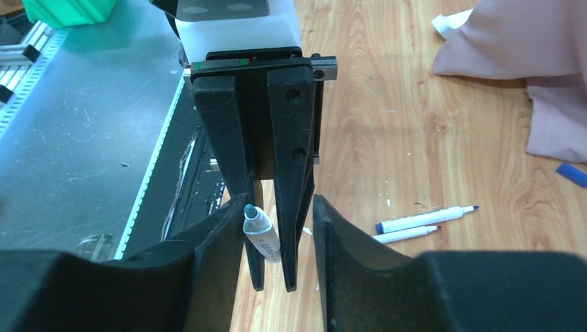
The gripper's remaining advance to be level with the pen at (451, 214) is 8.6 cm.
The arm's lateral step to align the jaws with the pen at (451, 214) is 18.0 cm right.
